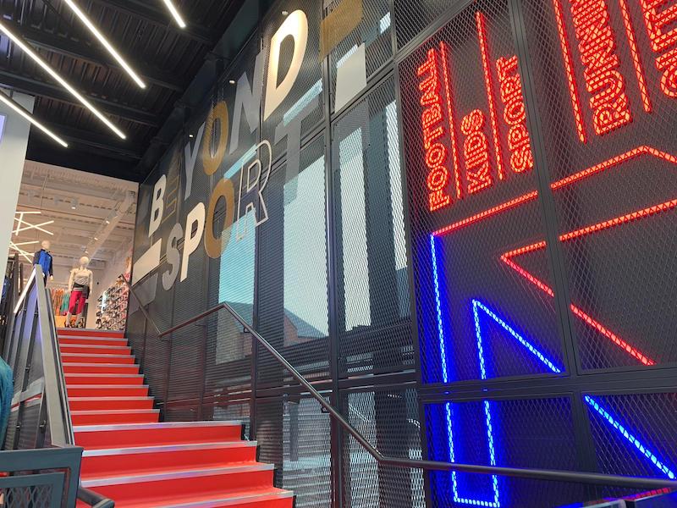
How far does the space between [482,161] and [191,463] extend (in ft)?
10.3

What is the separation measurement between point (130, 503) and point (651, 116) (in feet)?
12.1

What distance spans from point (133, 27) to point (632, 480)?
7.41m

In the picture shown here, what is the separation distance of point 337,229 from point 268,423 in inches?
70.3

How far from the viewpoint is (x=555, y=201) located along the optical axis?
99.3 inches

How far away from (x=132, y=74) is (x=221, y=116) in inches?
54.1

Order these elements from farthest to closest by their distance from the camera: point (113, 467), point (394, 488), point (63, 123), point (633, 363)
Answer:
point (63, 123), point (113, 467), point (394, 488), point (633, 363)

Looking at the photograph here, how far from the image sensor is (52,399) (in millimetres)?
2248

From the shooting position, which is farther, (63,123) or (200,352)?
(63,123)

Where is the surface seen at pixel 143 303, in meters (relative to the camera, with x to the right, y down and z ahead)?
(-3.23, 0.82, 8.67)

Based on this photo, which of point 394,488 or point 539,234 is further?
point 394,488

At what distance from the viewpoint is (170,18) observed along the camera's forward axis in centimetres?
666

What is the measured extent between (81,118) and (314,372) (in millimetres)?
7086

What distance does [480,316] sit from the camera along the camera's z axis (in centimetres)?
279

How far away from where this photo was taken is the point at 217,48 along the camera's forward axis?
6984 millimetres

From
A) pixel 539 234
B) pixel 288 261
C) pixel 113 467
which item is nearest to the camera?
pixel 539 234

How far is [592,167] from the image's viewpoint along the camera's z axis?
2.41 metres

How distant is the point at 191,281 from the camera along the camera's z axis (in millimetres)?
6852

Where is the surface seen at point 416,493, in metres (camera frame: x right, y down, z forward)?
(0.44, 1.34, 2.94)

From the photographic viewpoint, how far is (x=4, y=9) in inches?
260

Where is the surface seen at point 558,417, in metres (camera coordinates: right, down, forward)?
(0.99, 0.74, 2.37)

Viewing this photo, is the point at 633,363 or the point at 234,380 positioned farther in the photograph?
the point at 234,380

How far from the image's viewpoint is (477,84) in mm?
3025
